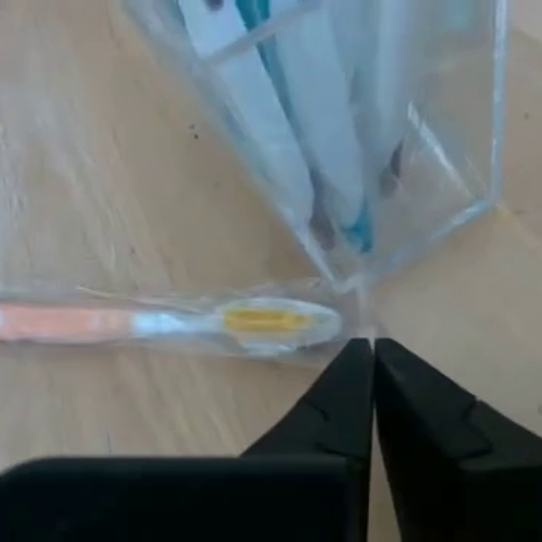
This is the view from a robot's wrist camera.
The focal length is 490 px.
Q: Does the end effector have to travel left to line up with the wrapped orange toothbrush at (97, 319)?
(a) No (b) Yes
A: (b) Yes
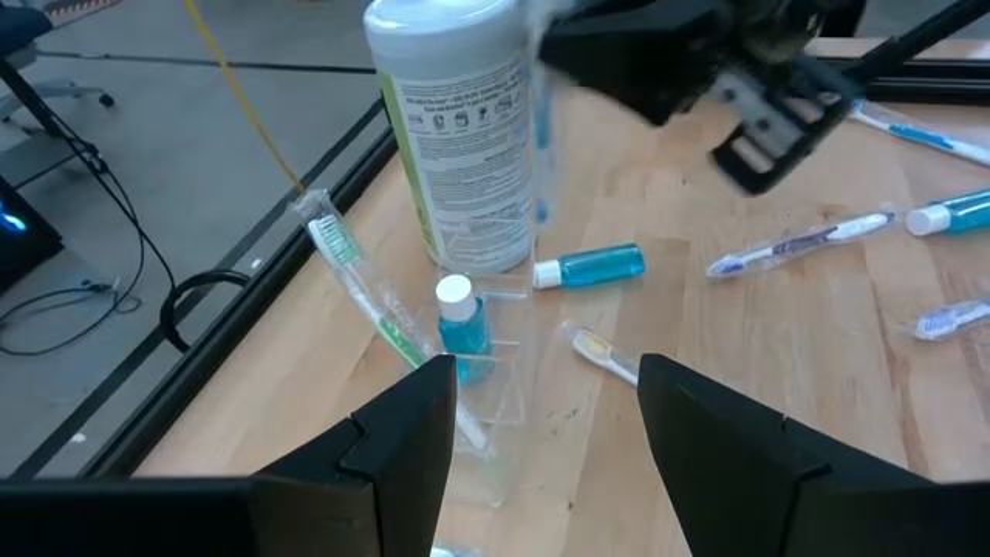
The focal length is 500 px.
Q: Does the end effector have to travel left to line up with the green brush at (359, 282)?
(a) No (b) Yes
A: (b) Yes
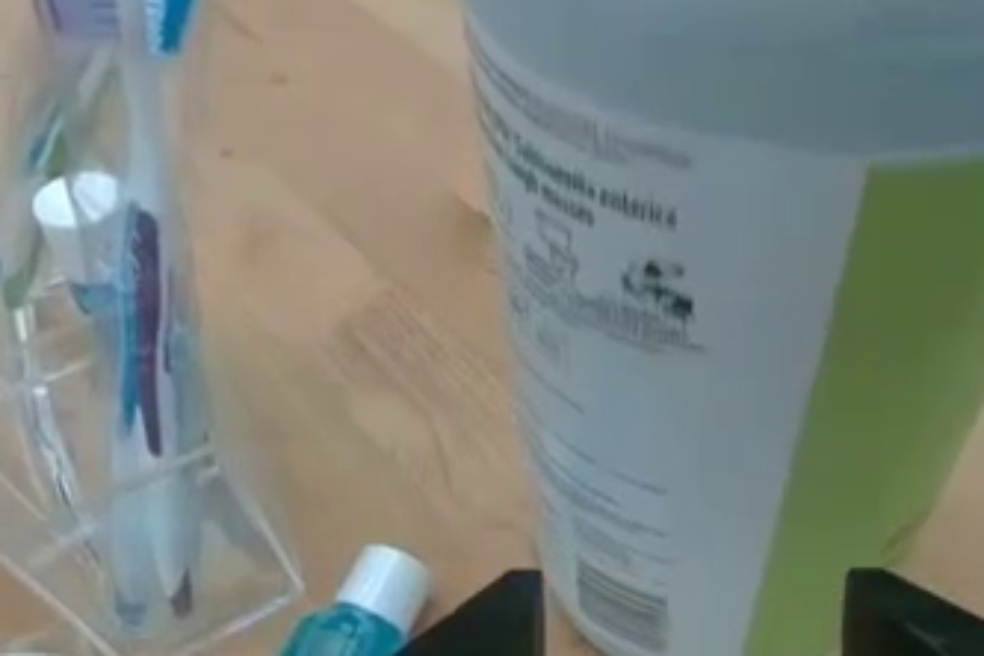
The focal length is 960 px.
Q: Does the end effector have to travel left to line up with the canister at (790, 261)?
(a) Yes (b) No
A: (b) No
